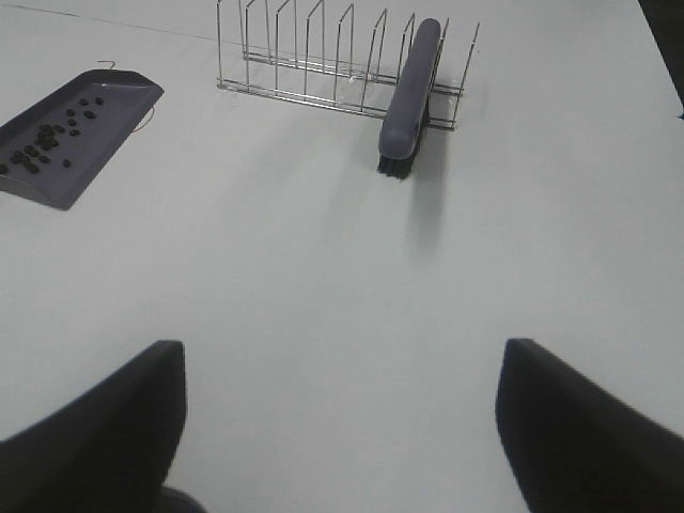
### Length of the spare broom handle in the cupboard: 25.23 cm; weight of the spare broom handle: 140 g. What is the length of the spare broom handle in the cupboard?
The spare broom handle is 25.23 cm long.

### Quick one: the spot at pixel [133, 412] or the spot at pixel [341, 220], which is farther out from the camera?
The spot at pixel [341, 220]

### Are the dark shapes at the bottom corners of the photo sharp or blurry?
They look blurry and out of focus.

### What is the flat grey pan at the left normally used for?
Collecting swept-up debris

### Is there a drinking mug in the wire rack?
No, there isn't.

### Depth reading at the brush near [412, 90]?
About 47.4 cm

